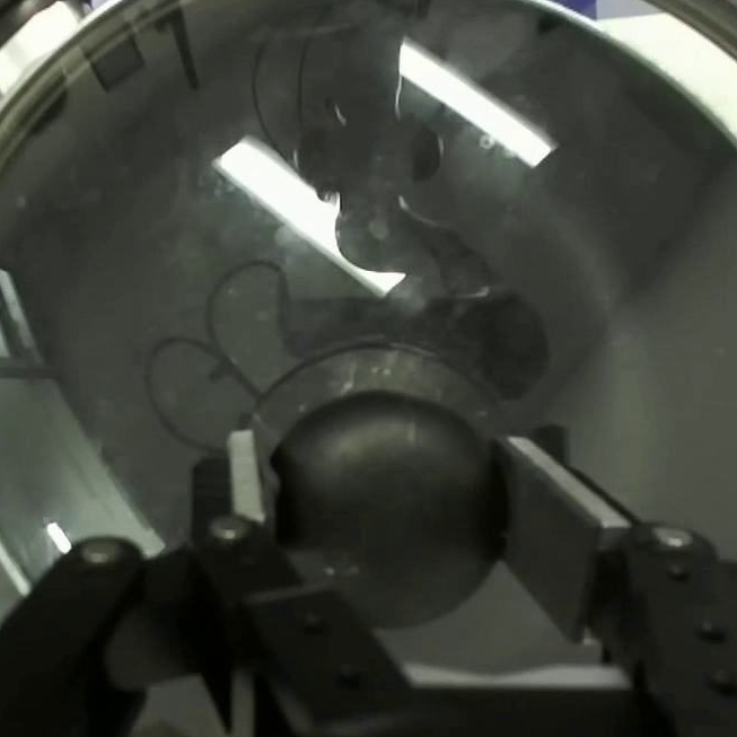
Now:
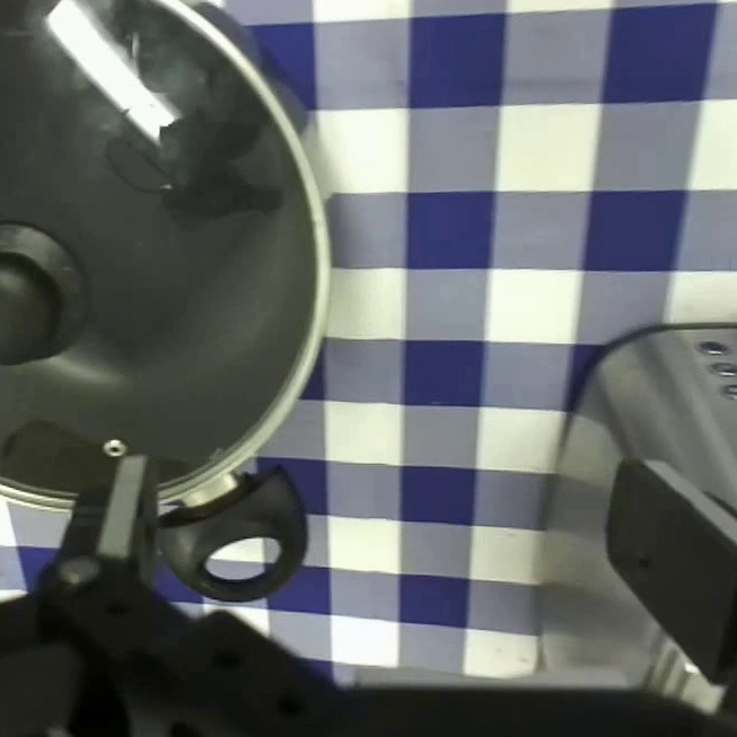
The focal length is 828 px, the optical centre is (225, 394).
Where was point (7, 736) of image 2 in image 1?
on the gripper
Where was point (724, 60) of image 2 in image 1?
out of view
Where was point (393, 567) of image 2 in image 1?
out of view
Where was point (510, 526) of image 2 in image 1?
out of view
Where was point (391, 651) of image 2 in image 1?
out of view
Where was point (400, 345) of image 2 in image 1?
out of view
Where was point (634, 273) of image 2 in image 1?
out of view
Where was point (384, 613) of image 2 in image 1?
out of view
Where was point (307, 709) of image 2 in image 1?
on the gripper
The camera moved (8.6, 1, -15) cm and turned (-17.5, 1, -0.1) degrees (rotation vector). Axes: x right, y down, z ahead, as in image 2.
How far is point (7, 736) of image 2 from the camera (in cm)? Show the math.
Same point in image 1: it moves with the camera, so can't triangulate
Estimated depth ≈ 10.7 cm
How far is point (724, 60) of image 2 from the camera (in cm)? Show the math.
Same point in image 1: out of view, so can't triangulate
Estimated depth ≈ 36.6 cm
